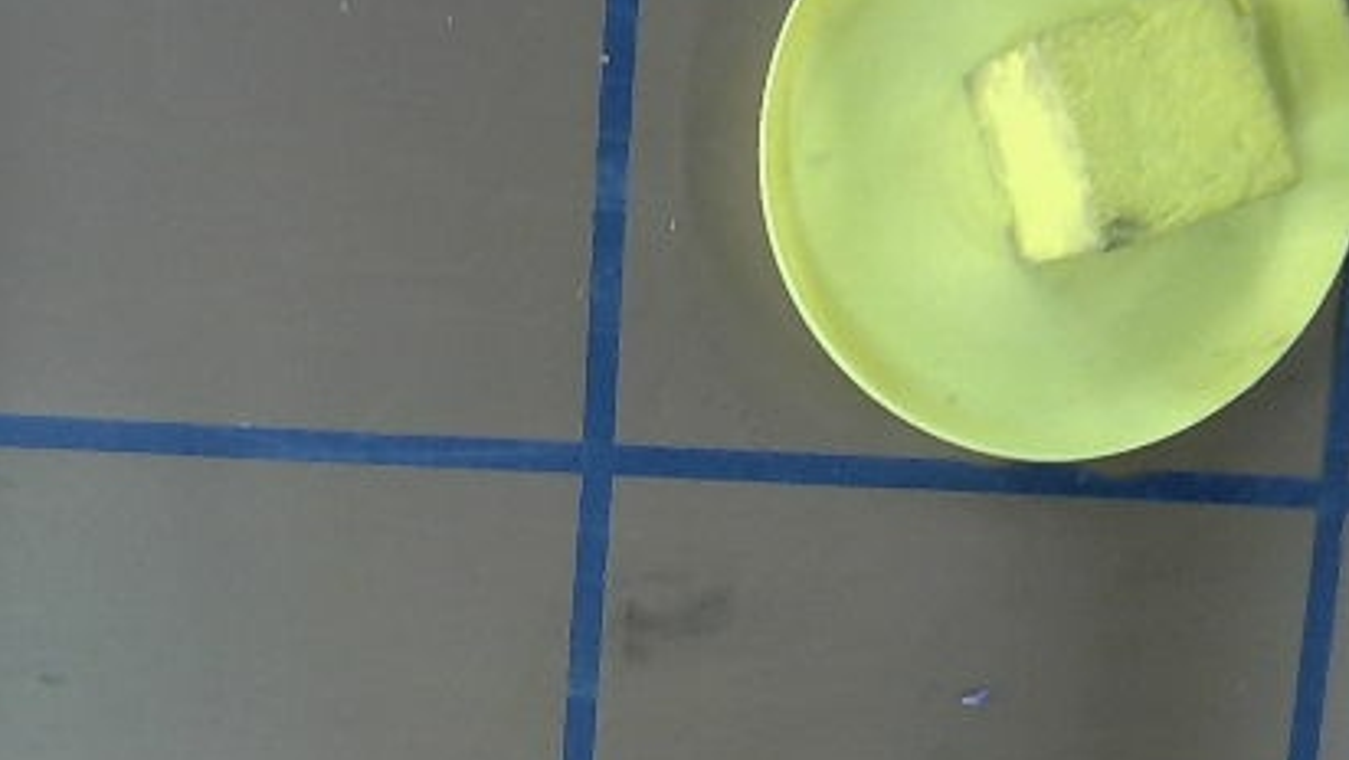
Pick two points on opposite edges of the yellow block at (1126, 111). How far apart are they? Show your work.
Physical span ≈ 6.0 cm
Edges: (1096, 14), (1164, 229)
Span in pixels = √((1164 - 1096)² + (229 - 14)²) = 225 px
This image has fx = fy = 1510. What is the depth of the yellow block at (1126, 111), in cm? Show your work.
Distance from the camera = focal length × physical span / span in pixels = 1510 × 6.0 / 225 = 40.3 cm
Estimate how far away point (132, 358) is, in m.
0.460
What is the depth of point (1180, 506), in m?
0.482
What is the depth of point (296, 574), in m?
0.471
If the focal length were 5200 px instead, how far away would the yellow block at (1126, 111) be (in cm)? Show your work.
Distance from the camera = focal length × physical span / span in pixels = 5200 × 6.0 / 225 = 138.7 cm
